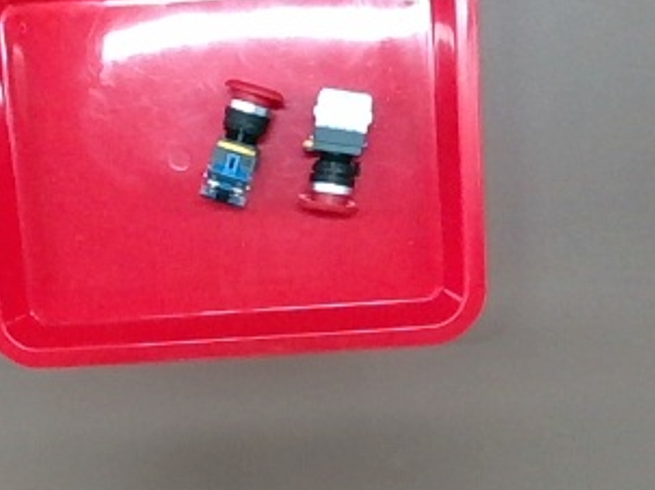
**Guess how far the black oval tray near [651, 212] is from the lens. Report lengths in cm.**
I'd need a view that shows the black oval tray, and this one doesn't.

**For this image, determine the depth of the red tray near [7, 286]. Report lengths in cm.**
The camera is 54.7 centimeters from the red tray near [7, 286].

